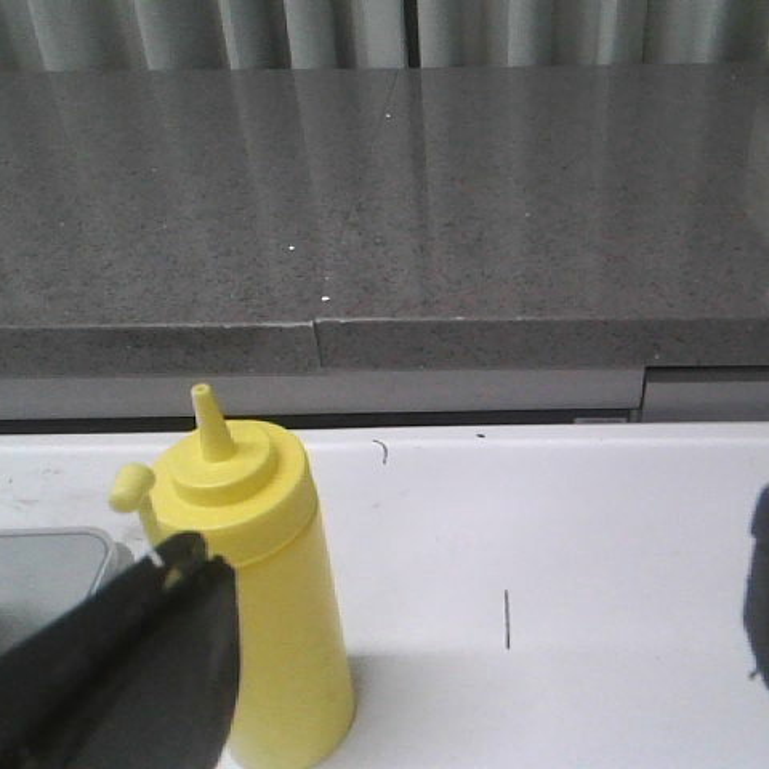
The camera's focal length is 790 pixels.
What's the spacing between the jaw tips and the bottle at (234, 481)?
18.5 centimetres away.

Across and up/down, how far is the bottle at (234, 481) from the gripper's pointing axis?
It's 8.7 centimetres left and 6.5 centimetres down.

